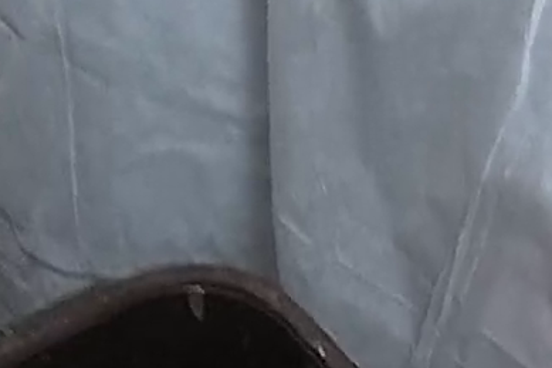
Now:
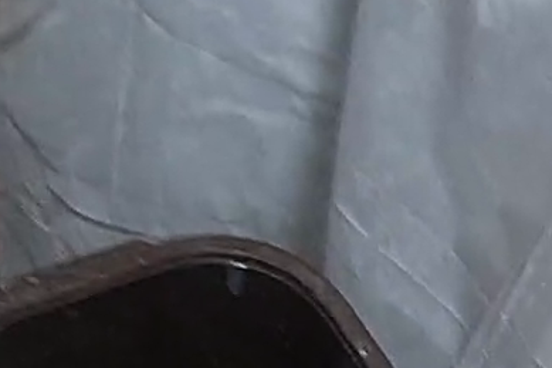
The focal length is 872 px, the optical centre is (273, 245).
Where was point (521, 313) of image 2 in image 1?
[462, 291]
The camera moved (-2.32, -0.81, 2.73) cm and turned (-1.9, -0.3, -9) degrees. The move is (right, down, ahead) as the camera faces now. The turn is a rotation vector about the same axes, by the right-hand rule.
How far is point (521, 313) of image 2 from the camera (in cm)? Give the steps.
Same point in image 1: (462, 291)
Lens distortion: too large to triangulate
Depth by eye ≈ 37.8 cm
